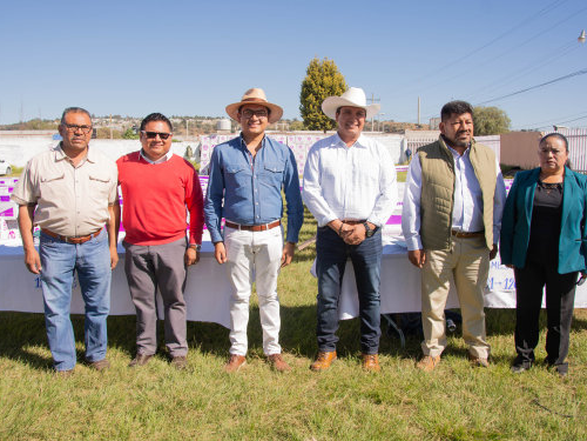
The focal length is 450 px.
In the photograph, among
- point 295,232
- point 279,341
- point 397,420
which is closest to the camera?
point 397,420

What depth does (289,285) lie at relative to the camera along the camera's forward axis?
5887mm

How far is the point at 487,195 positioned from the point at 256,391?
218 centimetres

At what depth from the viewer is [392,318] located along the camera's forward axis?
442cm

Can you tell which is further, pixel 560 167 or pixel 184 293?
pixel 184 293

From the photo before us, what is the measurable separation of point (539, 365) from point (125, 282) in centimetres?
344

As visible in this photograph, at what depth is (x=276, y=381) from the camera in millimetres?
3341

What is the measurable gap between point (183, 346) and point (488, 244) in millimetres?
2490

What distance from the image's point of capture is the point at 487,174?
11.0 ft

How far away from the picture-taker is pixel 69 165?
10.6 feet

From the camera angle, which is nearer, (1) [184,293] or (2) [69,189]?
(2) [69,189]

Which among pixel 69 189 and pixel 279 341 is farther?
pixel 279 341

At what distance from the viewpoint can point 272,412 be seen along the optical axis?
2.98 m

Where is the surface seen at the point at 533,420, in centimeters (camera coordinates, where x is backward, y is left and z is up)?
(-287, -151, -126)

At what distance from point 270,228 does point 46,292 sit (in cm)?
170

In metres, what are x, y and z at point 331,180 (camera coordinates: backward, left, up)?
(-3.37, -0.28, 0.30)

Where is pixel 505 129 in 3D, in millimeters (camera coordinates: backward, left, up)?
(-70424, -32791, 13998)

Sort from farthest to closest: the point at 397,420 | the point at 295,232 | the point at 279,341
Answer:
1. the point at 279,341
2. the point at 295,232
3. the point at 397,420

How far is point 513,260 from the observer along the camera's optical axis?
3.36 meters

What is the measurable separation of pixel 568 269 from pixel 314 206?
1.84 metres

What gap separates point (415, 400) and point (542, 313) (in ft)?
8.41

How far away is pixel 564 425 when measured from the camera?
280 cm

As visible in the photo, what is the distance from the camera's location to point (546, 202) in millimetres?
3232
